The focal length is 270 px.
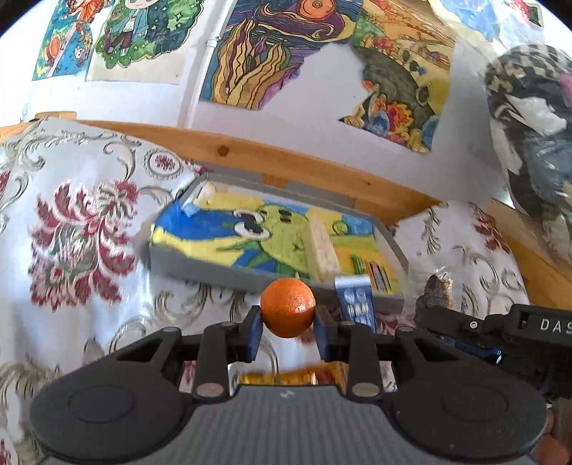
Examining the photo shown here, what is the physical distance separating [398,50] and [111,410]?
2.260ft

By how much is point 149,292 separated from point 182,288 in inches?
1.61

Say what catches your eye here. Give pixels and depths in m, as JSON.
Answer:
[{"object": "gold wrapper", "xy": [286, 377], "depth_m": 0.215}, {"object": "blue-and-white sachet", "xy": [356, 300], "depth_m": 0.282}]

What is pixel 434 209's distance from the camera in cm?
46.1

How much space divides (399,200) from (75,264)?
56.9 centimetres

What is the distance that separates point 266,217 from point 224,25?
42.5 cm

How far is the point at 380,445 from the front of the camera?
0.039 meters

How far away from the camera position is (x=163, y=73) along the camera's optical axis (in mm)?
425

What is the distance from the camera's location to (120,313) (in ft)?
0.782

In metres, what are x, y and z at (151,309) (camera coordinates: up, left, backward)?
(-0.070, 0.156, -0.268)

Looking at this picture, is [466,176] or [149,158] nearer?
[149,158]

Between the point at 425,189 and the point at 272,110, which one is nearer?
the point at 272,110

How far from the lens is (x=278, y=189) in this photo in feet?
1.627

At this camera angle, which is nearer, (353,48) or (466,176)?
(353,48)

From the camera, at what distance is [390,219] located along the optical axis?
538 millimetres

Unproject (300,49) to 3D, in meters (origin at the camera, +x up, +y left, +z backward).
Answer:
(0.414, -0.026, -0.436)

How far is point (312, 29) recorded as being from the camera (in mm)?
416

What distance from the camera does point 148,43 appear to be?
384 mm
